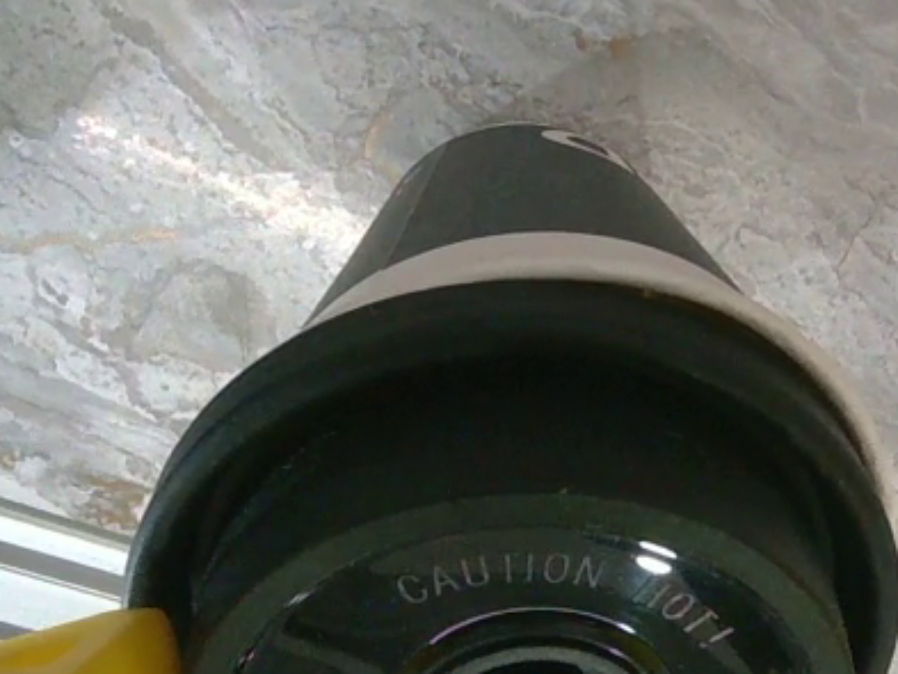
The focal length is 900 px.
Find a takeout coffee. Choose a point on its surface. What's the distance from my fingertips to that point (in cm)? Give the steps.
Where the fingertips would meet: at (559, 649), depth ≈ 9.3 cm
Takeout coffee: at (522, 560), depth ≈ 7.9 cm
Ahead = object depth − fingertip depth = 7.9 − 9.3 = -1.4 cm
Right of the fingertips ≈ -0.3 cm
Down from the fingertips ≈ -1.3 cm
Straight-line distance = √(ahead² + right² + down²) = √((-1.4)² + (-0.3)² + (-1.3)²) = 1.9 cm
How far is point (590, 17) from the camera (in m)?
0.185
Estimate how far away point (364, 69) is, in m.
0.187
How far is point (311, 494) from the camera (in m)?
0.082
